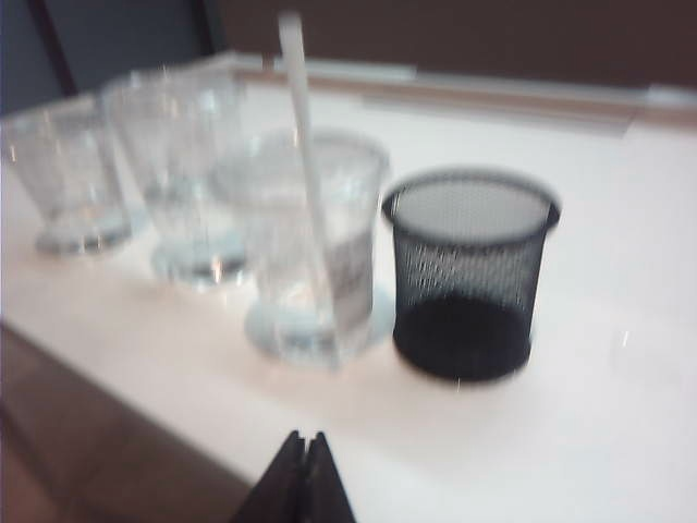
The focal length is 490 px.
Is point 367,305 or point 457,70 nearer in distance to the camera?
point 367,305

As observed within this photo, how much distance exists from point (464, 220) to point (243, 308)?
0.172 meters

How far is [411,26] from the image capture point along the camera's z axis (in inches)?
31.89

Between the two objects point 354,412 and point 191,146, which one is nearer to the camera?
point 354,412

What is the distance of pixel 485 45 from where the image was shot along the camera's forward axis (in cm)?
76.5

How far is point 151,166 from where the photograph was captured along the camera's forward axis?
0.314m

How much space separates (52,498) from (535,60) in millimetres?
1205

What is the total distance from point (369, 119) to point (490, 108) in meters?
0.175

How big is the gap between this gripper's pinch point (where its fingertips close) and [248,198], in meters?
0.174

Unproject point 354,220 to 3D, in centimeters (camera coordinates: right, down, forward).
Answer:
(0.0, -2.1, 26.2)

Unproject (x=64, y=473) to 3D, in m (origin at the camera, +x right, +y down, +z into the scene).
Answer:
(-0.615, 0.453, 1.052)

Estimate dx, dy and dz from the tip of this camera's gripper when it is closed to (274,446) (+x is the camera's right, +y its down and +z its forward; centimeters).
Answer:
(-3.3, 6.0, 16.3)

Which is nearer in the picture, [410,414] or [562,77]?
[410,414]

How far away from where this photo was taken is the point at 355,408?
0.905 feet

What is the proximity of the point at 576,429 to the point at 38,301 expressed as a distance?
38.4cm

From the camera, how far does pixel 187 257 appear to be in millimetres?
362

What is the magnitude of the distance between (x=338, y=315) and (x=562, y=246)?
0.694 ft

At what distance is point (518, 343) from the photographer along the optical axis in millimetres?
284

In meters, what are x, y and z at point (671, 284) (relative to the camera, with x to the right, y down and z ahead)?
(0.223, 0.018, 0.351)

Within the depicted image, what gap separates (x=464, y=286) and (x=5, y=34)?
2933mm

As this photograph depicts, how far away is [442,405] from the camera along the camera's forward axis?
0.273 metres

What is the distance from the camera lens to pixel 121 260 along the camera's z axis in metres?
0.426

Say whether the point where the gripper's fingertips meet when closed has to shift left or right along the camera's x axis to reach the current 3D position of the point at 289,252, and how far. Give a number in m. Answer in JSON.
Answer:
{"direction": "left", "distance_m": 0.027}

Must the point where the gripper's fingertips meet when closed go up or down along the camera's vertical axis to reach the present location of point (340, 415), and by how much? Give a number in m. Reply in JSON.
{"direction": "down", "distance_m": 0.048}

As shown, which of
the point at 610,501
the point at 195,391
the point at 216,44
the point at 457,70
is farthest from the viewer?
the point at 216,44

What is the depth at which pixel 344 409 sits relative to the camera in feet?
0.904

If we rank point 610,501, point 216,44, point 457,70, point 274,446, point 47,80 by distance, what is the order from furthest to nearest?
point 216,44, point 47,80, point 457,70, point 274,446, point 610,501
